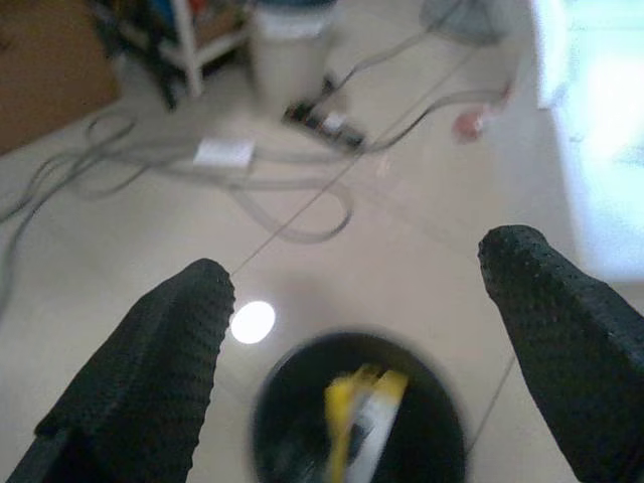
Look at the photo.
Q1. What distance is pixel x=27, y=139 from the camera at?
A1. Roughly 40.1 inches

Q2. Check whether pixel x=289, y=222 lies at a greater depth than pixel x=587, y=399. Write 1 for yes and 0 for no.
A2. 1

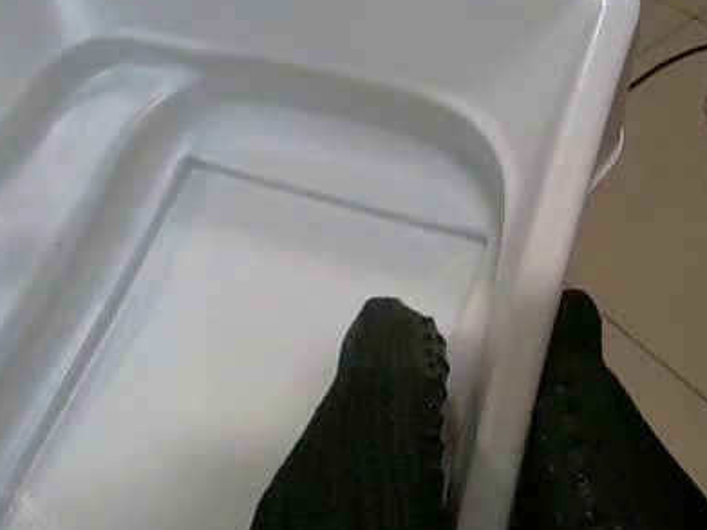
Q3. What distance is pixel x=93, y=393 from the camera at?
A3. Roughly 5.1 inches

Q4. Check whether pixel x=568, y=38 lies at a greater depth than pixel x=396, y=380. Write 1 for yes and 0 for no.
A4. 1

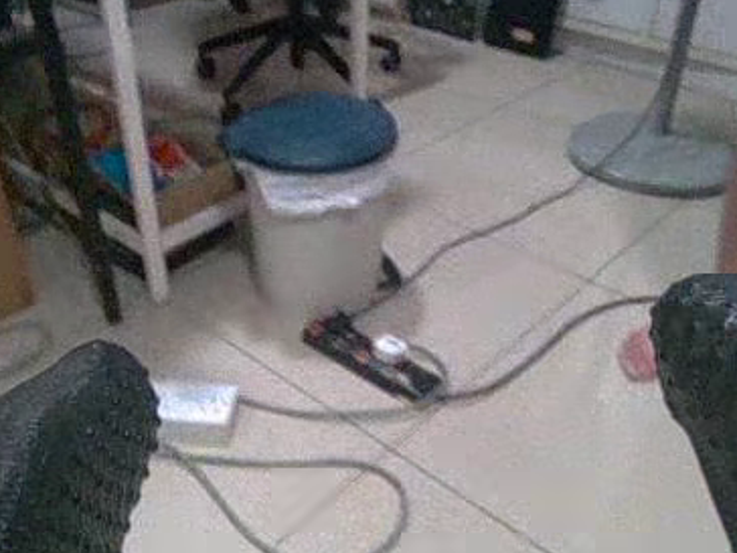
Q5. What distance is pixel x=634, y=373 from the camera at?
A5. Roughly 50.5 inches

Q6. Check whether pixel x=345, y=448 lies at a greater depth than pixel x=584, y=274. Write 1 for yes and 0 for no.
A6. 0

